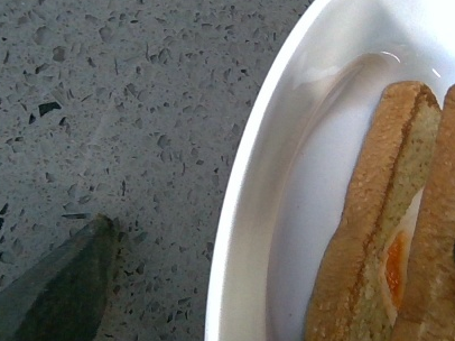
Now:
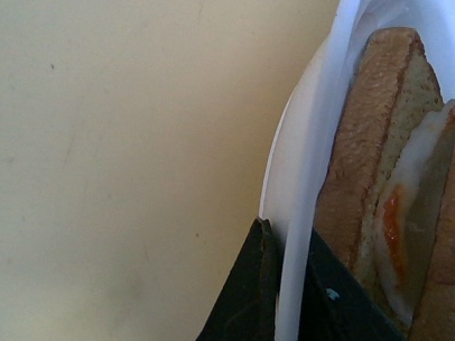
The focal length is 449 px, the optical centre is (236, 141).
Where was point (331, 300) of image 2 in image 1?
on the gripper
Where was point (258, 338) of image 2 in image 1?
on the gripper
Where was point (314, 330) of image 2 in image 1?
on the gripper
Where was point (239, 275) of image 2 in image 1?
on the gripper
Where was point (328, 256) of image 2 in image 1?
on the gripper
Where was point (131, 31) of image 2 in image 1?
out of view
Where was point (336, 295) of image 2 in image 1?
on the gripper
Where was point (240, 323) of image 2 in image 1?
on the gripper
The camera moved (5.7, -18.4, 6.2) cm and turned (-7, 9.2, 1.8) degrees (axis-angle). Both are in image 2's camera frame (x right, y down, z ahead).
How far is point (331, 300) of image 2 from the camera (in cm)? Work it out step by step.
Match in image 1: it moves with the camera, so can't triangulate
Depth ≈ 7.3 cm
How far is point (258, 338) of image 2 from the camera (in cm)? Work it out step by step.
Match in image 1: it moves with the camera, so can't triangulate
Depth ≈ 6.6 cm
